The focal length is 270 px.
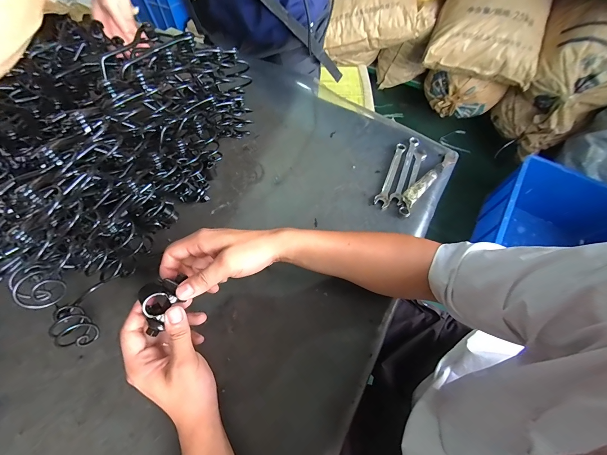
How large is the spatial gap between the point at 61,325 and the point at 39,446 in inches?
5.43

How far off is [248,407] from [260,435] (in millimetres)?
34

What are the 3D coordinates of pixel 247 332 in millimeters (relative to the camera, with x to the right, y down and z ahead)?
(-81, 151, 394)

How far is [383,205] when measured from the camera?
49.4cm

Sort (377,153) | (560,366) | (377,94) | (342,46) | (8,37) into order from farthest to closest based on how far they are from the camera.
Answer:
1. (377,94)
2. (342,46)
3. (377,153)
4. (8,37)
5. (560,366)

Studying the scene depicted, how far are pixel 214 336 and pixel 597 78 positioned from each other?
4.747 feet

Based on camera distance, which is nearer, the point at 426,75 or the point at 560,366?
the point at 560,366

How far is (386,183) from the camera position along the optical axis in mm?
512

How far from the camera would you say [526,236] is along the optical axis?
4.035ft

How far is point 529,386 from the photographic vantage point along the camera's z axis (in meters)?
0.272

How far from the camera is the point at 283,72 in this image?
0.630m

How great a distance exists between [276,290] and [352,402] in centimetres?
18.3

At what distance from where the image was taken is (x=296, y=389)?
0.365 metres

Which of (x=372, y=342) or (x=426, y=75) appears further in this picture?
(x=426, y=75)

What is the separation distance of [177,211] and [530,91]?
1.443 m

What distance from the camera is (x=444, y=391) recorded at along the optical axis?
1.458ft

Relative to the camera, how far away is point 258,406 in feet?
1.159

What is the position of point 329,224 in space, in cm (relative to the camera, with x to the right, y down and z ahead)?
(4.7, -0.6, 48.2)

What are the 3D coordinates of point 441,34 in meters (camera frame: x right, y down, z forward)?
(0.598, -0.838, 1.186)

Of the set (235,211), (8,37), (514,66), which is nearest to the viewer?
(8,37)

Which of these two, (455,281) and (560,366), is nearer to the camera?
(560,366)

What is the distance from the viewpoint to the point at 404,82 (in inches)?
57.81

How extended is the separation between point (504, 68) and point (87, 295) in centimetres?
155.6
